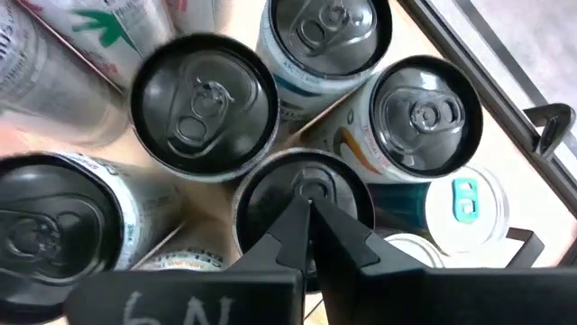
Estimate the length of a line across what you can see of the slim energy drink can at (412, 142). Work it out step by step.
True size ~ 5.1 cm
Opposite edges: (365, 84), (440, 176)
Size in the image = sqrt((440 - 365)**2 + (176 - 84)**2) = 119 px
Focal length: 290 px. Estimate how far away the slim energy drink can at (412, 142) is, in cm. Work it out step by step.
Distance = focal length * true size / size in the image = 290 * 5.1 / 119 = 12.4 cm
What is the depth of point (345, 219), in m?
0.083
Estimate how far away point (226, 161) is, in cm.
10.8
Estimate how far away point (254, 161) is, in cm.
11.1
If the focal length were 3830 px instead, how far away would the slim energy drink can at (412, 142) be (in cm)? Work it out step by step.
Distance = focal length * true size / size in the image = 3830 * 5.1 / 119 = 164.1 cm
